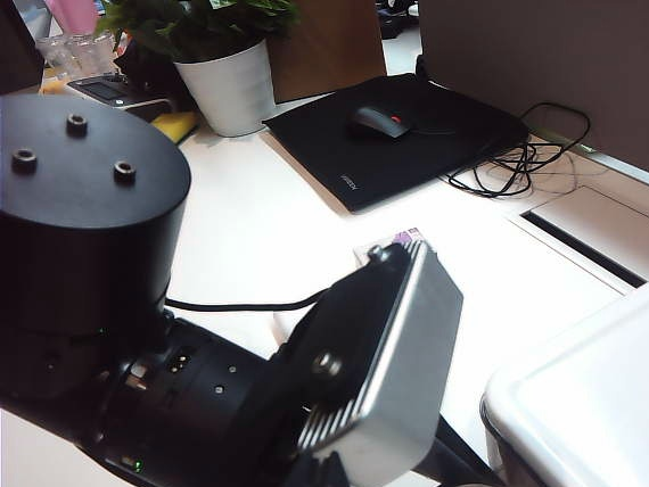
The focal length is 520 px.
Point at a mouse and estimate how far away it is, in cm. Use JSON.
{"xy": [368, 120], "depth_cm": 74.5}
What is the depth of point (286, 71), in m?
0.952
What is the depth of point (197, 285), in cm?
59.1
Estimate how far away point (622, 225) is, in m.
0.538
